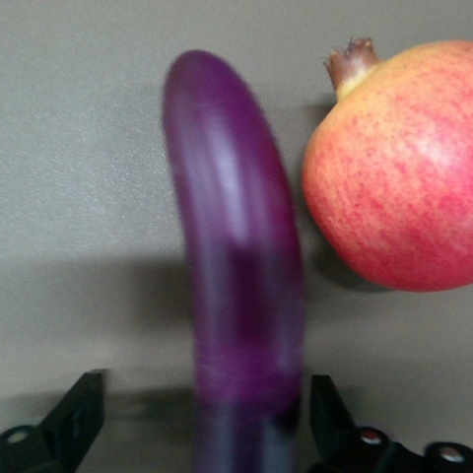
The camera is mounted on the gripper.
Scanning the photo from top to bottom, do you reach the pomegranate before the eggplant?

yes

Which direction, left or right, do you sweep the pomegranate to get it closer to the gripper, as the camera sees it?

left

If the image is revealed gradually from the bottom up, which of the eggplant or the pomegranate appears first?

the eggplant

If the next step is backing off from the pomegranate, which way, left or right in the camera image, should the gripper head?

left

